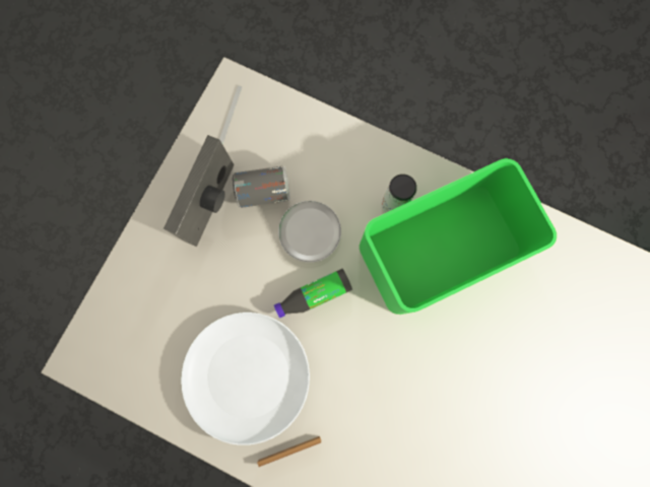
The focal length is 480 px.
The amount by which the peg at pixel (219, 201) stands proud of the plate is 3.1 centimetres.
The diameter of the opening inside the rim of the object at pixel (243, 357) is 24.7 centimetres.
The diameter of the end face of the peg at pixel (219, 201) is 4.8 centimetres.
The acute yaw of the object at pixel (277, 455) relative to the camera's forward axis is 71°.
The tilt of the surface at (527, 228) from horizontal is 90°.
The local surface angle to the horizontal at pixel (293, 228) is 0°.
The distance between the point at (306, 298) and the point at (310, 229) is 15.7 centimetres.
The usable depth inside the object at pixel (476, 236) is 15.6 centimetres.
